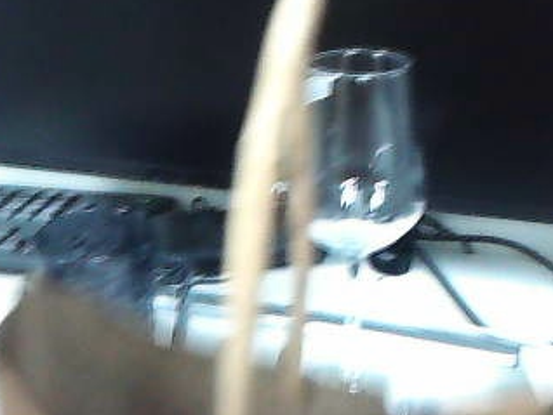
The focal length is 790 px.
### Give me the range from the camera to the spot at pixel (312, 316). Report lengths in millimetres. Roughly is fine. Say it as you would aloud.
five hundred ninety-one millimetres

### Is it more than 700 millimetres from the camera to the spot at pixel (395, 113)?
no

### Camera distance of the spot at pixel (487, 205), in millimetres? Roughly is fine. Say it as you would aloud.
five hundred fifty-three millimetres

